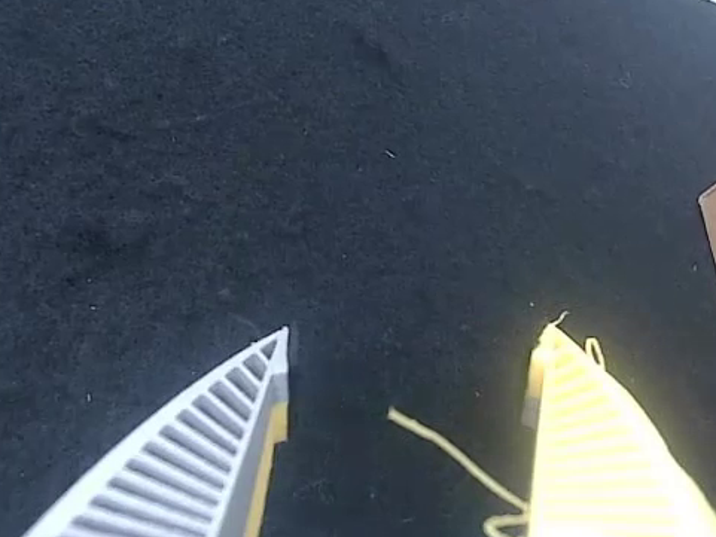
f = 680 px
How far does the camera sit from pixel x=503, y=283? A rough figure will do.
Its depth is about 25 centimetres.
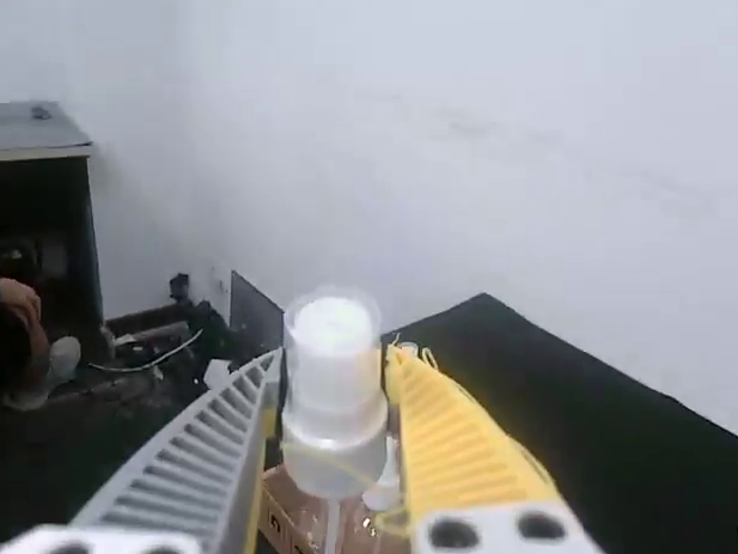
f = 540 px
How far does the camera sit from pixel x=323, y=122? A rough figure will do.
Its depth is about 113 centimetres.
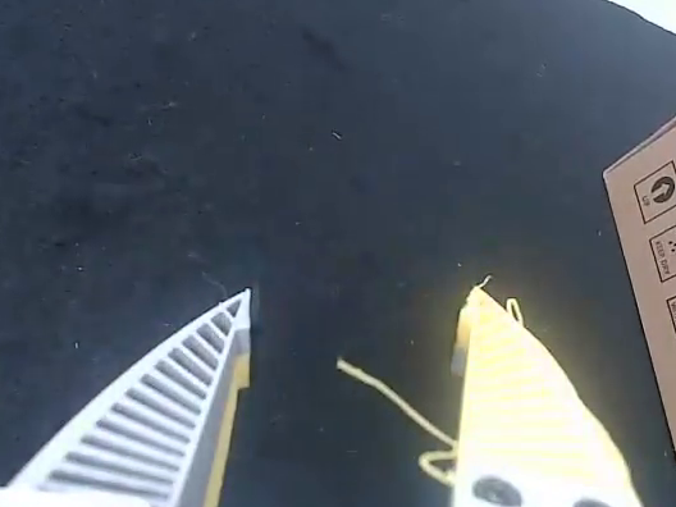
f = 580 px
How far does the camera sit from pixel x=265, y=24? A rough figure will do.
Its depth is about 27 centimetres.
